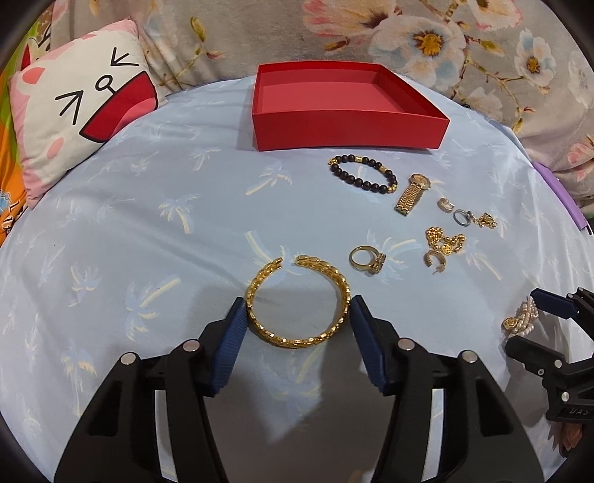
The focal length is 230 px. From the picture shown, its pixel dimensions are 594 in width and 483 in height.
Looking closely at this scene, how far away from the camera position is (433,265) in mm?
150

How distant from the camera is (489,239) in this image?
16.9 centimetres

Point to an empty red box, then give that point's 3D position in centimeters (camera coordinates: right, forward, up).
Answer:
[349, 126], at (5.7, 22.1, 12.4)

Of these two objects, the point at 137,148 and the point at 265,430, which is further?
the point at 137,148

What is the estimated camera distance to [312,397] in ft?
0.315

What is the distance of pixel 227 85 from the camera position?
37.8 centimetres

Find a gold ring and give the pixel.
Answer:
(366, 258)

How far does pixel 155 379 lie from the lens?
0.060 meters

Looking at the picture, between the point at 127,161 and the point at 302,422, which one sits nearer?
the point at 302,422

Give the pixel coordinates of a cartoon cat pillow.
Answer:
(78,112)

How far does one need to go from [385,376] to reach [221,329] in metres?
0.068

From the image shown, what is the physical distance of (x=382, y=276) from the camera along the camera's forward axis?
144 mm

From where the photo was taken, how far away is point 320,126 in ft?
0.722

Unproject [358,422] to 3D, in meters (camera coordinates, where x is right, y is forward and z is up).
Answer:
(0.031, 0.086, -0.092)

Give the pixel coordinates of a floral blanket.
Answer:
(464, 48)

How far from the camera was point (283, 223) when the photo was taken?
17.2 centimetres

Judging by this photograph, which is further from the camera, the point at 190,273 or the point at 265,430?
the point at 190,273

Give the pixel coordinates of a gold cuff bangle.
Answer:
(297, 301)

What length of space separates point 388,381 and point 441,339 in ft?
0.268

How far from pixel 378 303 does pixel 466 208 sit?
0.166 metres

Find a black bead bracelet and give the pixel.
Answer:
(362, 173)

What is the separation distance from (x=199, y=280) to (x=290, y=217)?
8.2 cm

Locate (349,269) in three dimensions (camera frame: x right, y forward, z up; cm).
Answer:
(3.5, 14.7, -1.8)
